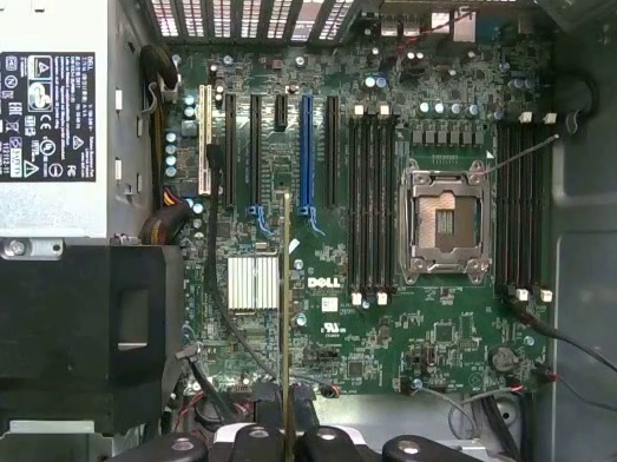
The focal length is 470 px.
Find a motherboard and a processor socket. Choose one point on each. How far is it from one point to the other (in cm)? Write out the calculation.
Motherboard: pixel (382, 134), depth ~ 37.9 cm
Processor socket: pixel (446, 220), depth ~ 38.2 cm
Difference across the image ~ 8.8 cm
Depth difference = 38.2 - 37.9 = 0.3 cm
Total distance = sqrt(difference across the image**2 + depth difference**2) = sqrt(8.8**2 + 0.3**2) = 8.8 cm
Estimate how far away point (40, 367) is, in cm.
22.9
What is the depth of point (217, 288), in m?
0.377
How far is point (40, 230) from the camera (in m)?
0.230
